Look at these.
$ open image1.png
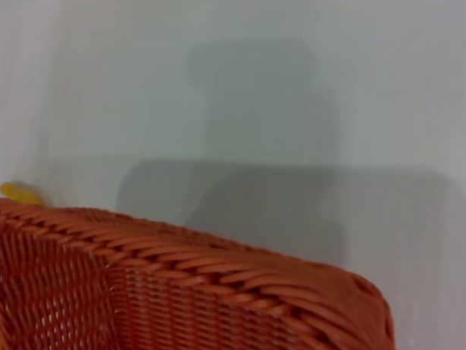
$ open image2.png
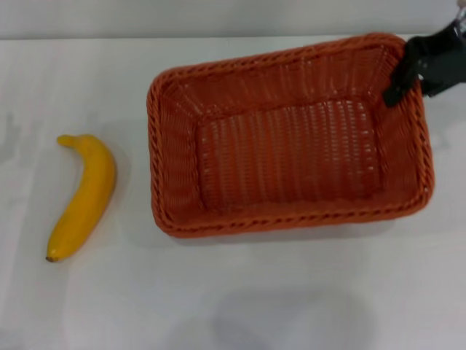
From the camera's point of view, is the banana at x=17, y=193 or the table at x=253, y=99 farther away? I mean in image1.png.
The banana.
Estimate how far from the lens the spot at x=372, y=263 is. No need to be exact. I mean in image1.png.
Approximately 33 centimetres.
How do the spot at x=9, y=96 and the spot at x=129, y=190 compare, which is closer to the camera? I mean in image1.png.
The spot at x=129, y=190.
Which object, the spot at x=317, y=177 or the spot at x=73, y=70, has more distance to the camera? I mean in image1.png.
The spot at x=73, y=70.
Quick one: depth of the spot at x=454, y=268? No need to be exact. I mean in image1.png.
Approximately 31 centimetres.
